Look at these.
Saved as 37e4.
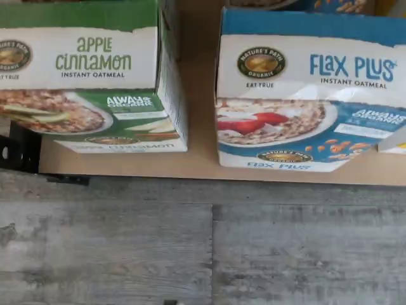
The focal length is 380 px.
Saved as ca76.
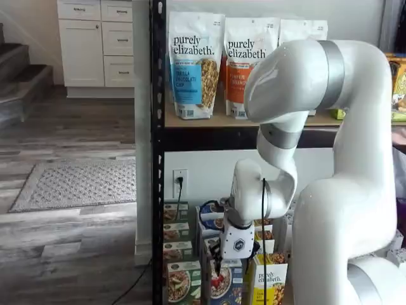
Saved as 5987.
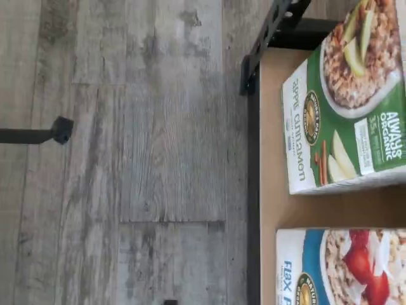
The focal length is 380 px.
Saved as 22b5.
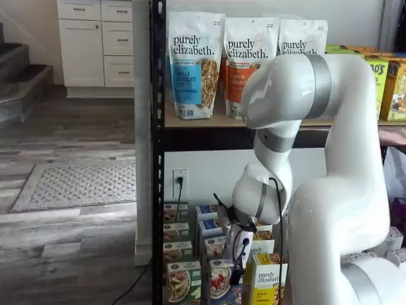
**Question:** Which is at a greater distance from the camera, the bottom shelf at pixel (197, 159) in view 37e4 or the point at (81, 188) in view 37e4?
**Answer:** The point at (81, 188) in view 37e4.

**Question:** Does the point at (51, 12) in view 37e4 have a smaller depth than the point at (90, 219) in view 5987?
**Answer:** Yes.

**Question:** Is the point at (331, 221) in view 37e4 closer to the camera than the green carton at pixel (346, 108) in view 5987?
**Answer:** No.

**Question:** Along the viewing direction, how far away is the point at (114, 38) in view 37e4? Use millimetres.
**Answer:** 247 millimetres.

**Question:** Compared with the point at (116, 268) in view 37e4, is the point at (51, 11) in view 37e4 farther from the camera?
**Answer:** No.

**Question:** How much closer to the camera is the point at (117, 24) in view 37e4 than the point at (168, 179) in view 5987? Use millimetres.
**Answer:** 240 millimetres.

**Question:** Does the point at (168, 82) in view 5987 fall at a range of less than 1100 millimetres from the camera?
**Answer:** Yes.

